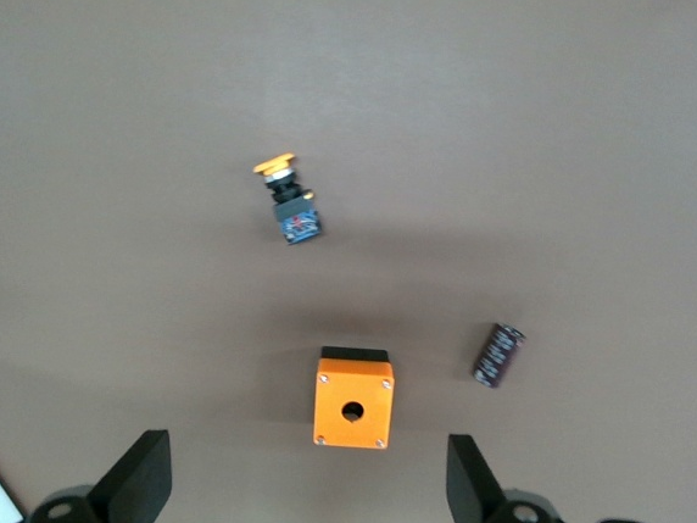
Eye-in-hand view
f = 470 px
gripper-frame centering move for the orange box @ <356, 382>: 2.5 cm to the right / 7.5 cm down
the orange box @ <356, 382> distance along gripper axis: 27.5 cm
